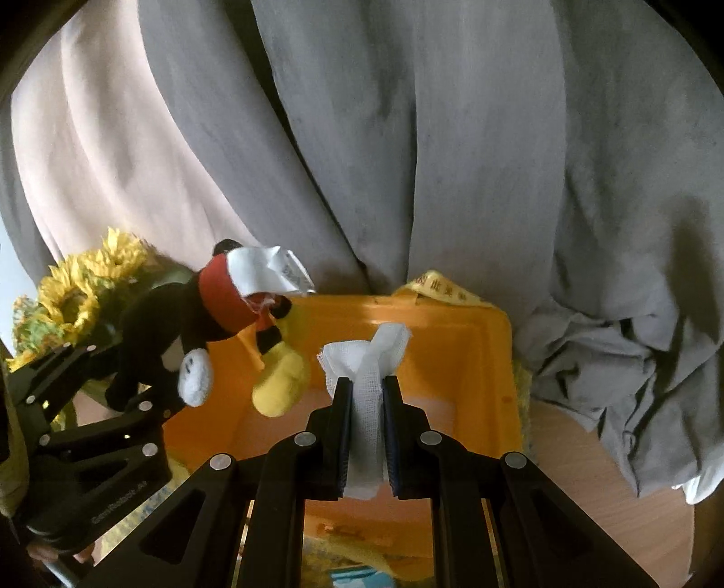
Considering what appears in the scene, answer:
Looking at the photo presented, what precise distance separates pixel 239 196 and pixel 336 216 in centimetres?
8.6

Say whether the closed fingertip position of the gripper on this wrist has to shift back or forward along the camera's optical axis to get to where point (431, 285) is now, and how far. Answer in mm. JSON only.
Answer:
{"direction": "forward", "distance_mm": 83}

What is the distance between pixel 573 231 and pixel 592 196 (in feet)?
0.152

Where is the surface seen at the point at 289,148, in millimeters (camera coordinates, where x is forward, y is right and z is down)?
(168, -54, -115)

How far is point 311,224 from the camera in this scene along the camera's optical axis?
0.216 m

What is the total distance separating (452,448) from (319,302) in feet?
0.666

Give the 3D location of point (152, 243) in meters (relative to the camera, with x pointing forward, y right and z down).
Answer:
(0.263, -0.263, -0.084)

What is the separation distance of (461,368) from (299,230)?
7.71 inches

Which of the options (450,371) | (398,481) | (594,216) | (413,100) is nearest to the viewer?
(398,481)

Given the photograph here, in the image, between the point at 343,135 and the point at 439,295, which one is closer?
the point at 343,135

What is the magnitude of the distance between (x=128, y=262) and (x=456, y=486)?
341 mm

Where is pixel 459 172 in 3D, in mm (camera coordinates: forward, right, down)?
(148, 57, -84)

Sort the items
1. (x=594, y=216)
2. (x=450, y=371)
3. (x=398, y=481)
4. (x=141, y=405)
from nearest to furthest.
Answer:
1. (x=398, y=481)
2. (x=141, y=405)
3. (x=594, y=216)
4. (x=450, y=371)

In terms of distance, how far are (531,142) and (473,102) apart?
0.137ft

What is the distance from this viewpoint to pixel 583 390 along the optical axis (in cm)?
23.4

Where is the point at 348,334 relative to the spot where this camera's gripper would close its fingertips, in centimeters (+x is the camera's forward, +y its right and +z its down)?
(13.0, -1.7, -1.4)

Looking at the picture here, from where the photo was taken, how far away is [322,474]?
0.063 meters

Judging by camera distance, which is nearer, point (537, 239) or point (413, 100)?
point (413, 100)

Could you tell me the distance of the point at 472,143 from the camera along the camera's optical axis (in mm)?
131

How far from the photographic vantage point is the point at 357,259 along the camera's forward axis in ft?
0.829

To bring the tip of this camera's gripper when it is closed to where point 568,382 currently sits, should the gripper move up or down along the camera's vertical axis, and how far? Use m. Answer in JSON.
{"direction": "down", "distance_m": 0.046}

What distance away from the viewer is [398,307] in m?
0.235

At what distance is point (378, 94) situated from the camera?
14.5 centimetres

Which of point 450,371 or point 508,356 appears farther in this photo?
point 450,371

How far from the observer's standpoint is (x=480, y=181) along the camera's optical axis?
146mm

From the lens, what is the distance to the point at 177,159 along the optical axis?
23.9cm

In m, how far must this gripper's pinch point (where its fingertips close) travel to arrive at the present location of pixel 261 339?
0.057
